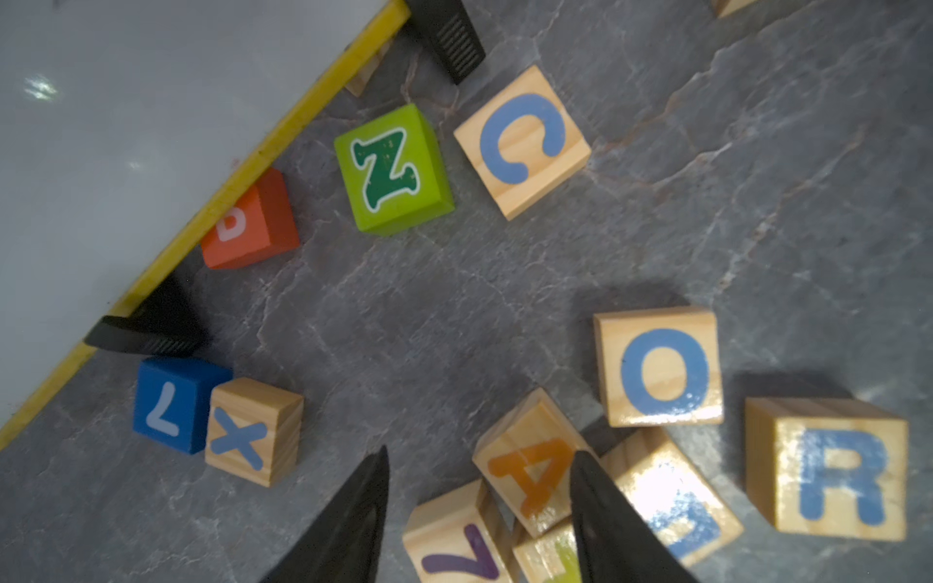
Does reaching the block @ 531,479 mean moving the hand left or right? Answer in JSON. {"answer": "right"}
